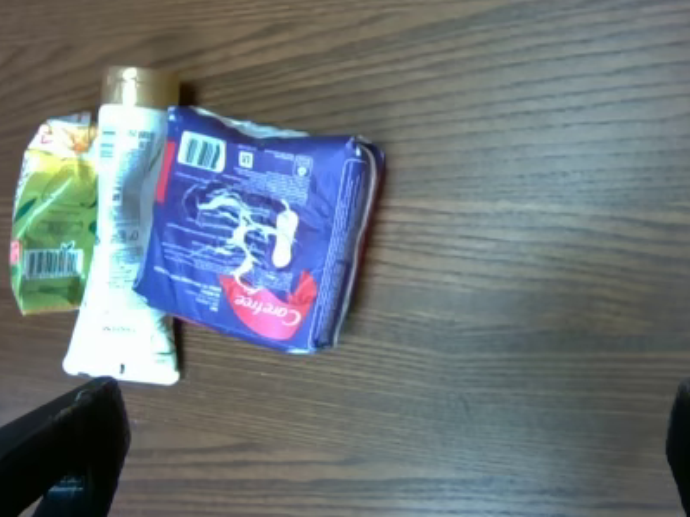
Q1. To get to the packet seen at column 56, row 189, must the purple pack move right or left in the picture?
A1. Left

Q2. How should the gripper move sideways to line up with the barcode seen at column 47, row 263: to the left or to the right?
A2. Left

